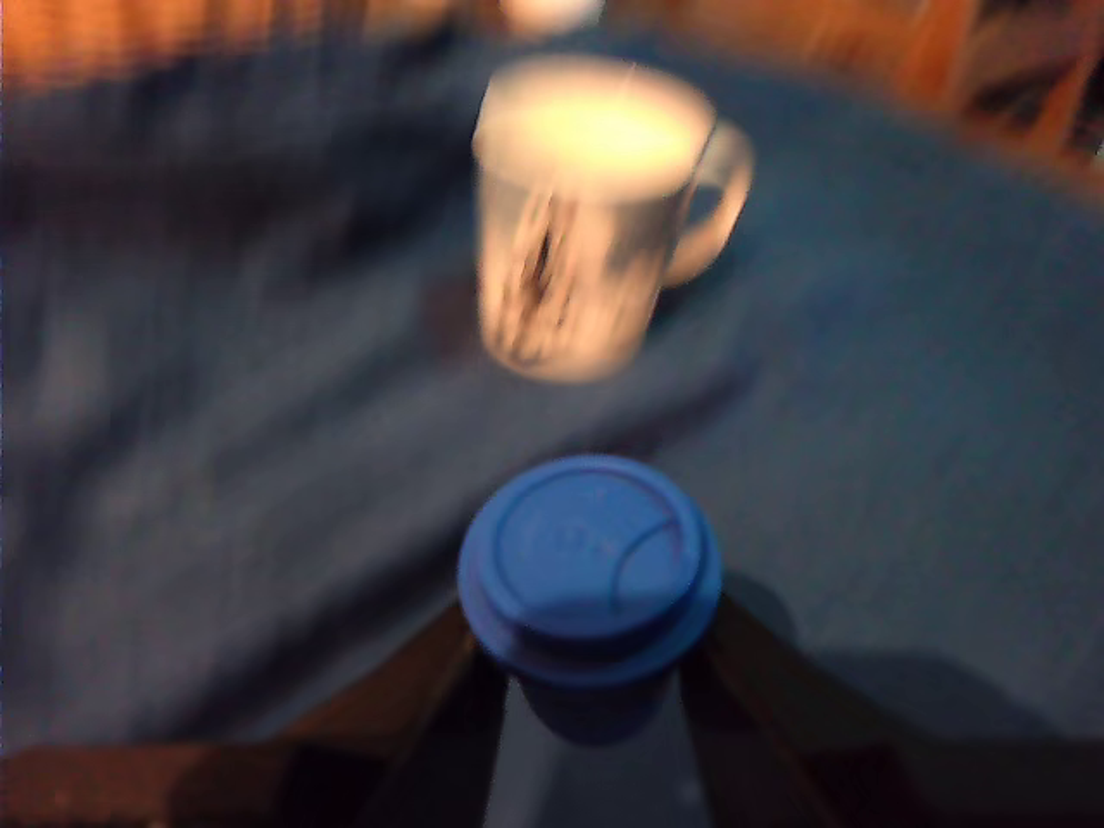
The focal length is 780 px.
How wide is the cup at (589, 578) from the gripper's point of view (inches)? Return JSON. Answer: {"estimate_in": 1.3}
